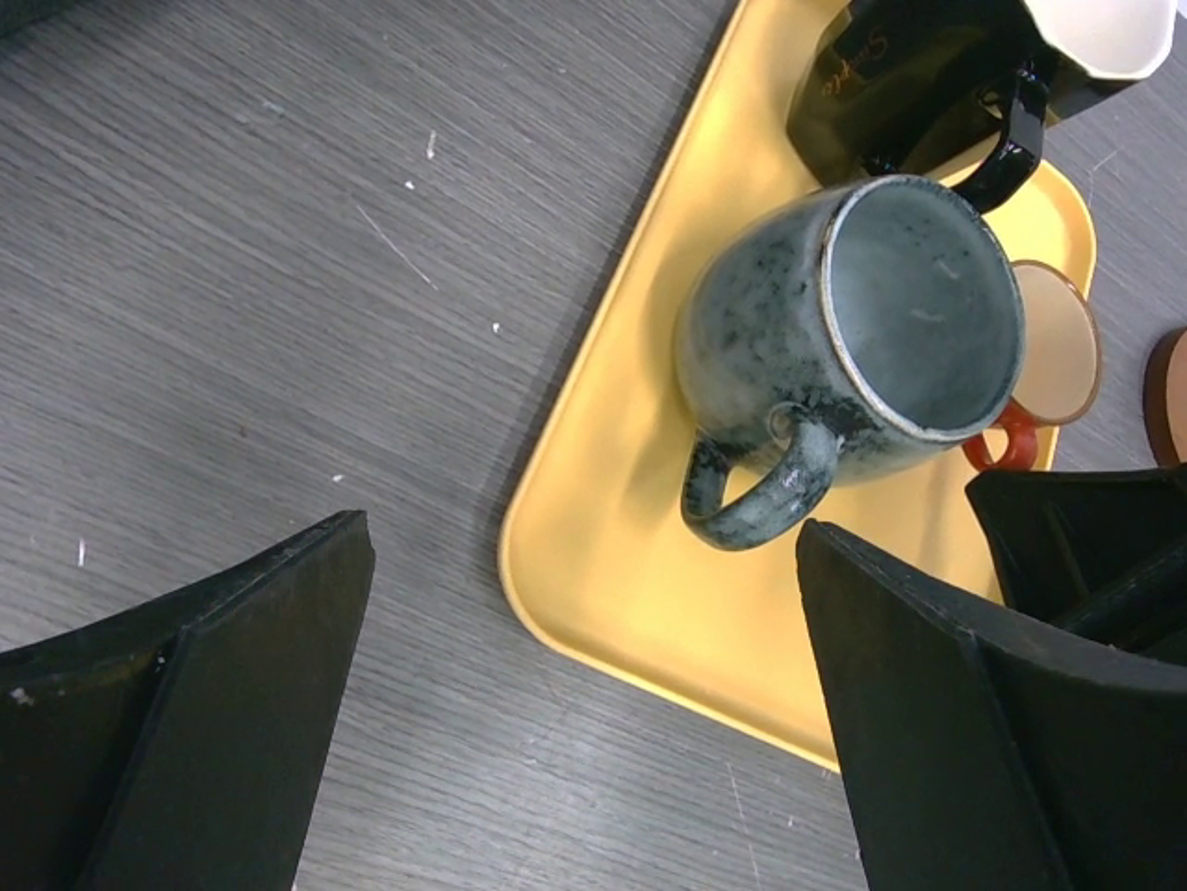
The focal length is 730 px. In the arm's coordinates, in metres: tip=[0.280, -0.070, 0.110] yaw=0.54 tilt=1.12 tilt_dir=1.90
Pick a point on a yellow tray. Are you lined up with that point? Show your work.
Yellow tray: at (603, 570)
Where the gripper would land if lowered straight down: (463, 550)
Gap right in the picture ≈ 0.048 m
Gap up in the picture ≈ -0.005 m
Picture right, in the arm's axes = (cos(yaw), sin(yaw)) = (cos(0.54), sin(0.54)) = (0.858, 0.514)
Picture up, in the arm's axes = (-sin(yaw), cos(yaw)) = (-0.514, 0.858)
Move = gap right × picture right + gap up × picture up = 0.048 × (0.858, 0.514) + (-0.005) × (-0.514, 0.858) = (0.044, 0.020) m
Goal = tip + move = (0.280, -0.070) + (0.044, 0.020) = (0.324, -0.050) m
Length of the move = √(0.044² + 0.020²) = 0.048 m
Lined up (within 0.02 m)? 0.048 ≥ 0.02, so no
